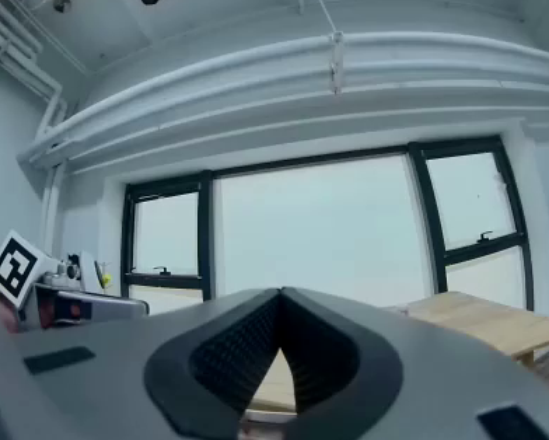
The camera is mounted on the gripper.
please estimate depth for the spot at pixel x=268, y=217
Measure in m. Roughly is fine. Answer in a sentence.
The spot at pixel x=268, y=217 lies at roughly 1.64 metres from the camera.
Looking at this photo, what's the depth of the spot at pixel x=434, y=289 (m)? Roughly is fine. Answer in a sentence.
In camera coordinates, the spot at pixel x=434, y=289 has a depth of 1.27 metres.
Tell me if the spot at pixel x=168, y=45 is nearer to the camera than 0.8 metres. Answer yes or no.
no
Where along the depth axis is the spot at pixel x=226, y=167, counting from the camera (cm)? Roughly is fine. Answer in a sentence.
The distance from the camera to the spot at pixel x=226, y=167 is 167 centimetres.
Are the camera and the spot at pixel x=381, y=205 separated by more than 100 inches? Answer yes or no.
no
